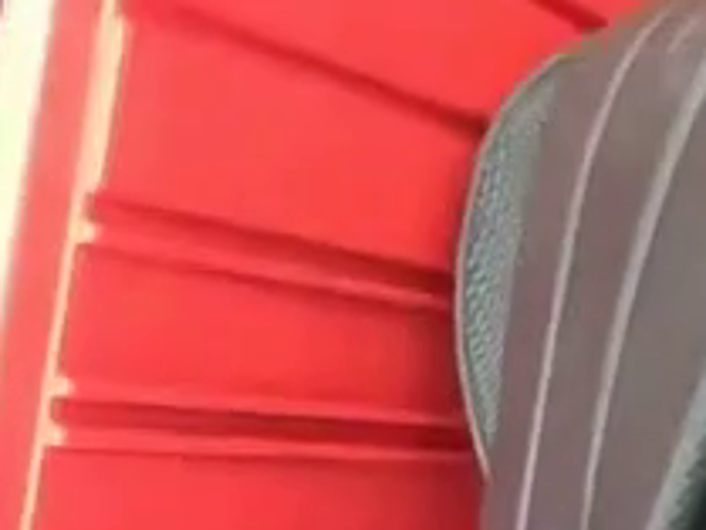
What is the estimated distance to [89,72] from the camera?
0.18m

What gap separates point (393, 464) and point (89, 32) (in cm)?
9.9

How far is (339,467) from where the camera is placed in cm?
21.3

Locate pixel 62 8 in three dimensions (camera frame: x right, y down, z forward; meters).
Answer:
(-0.044, -0.039, 0.180)

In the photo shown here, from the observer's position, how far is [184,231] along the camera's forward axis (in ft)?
0.63

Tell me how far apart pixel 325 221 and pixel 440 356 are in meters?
0.04

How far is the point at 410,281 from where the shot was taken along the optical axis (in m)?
0.22

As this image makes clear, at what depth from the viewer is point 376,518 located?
21.9 cm

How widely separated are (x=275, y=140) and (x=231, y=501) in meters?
0.07

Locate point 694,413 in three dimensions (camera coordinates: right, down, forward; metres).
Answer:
(0.027, 0.012, 0.083)

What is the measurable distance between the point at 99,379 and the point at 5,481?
22 mm

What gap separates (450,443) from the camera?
23.0 centimetres

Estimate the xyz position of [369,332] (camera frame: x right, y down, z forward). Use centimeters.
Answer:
(0.4, 1.4, 21.8)

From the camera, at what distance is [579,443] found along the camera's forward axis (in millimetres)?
107

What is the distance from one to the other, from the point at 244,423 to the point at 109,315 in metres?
0.03

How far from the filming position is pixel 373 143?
0.22 metres

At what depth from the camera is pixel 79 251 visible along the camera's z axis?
0.18m
